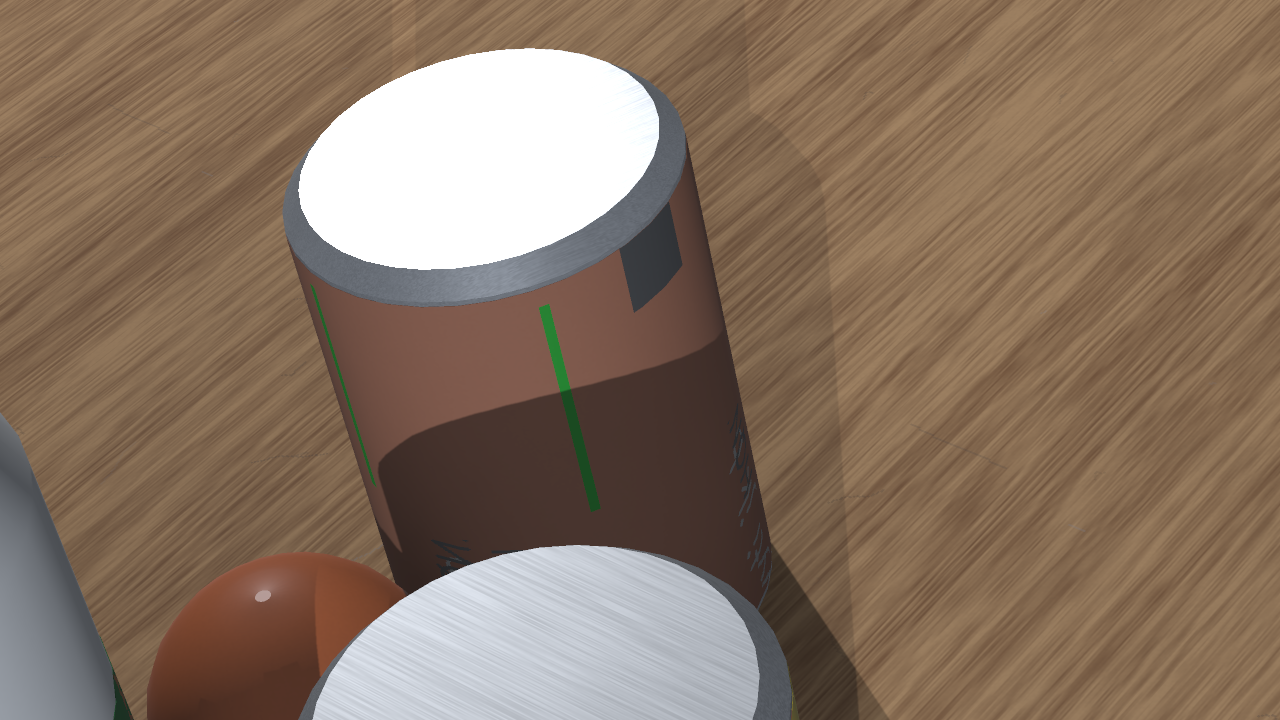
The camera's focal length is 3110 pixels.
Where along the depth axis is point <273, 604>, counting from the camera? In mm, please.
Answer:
554
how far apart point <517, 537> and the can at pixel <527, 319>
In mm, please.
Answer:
50
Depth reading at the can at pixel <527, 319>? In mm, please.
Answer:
535
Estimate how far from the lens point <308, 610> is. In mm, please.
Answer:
554
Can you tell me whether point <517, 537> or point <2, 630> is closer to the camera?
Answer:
point <2, 630>
